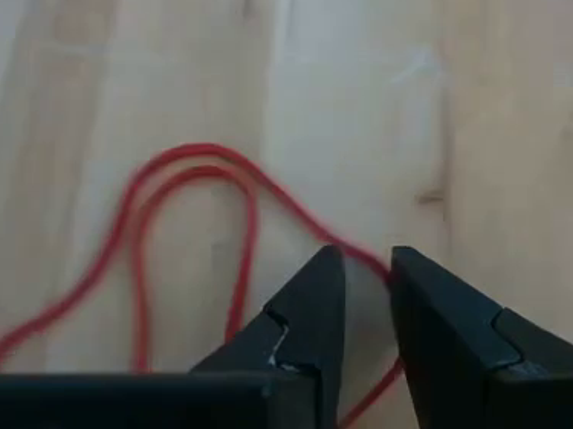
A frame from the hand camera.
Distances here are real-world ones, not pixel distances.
I want to know how far point (55, 361) is from point (294, 338).
Around 7.0 cm, point to point.
From this vantage point, how far off is point (427, 425)?
The camera is 8.6 cm from point (427, 425).
Find the distance between point (55, 361) and the camera.
Close to 11.3 cm.
Estimate depth: point (243, 84).
The camera is 12.7 cm from point (243, 84).
Can you tell how far point (332, 106) is from the camera?
12.3 cm.
How much distance separates the camera from point (190, 118)?
It's about 12.6 cm away.
Give me the range from the camera to point (460, 43).
Approximately 12.4 cm.
What depth would a depth sensor at the camera report for point (294, 338)?
The depth is 6.7 cm.
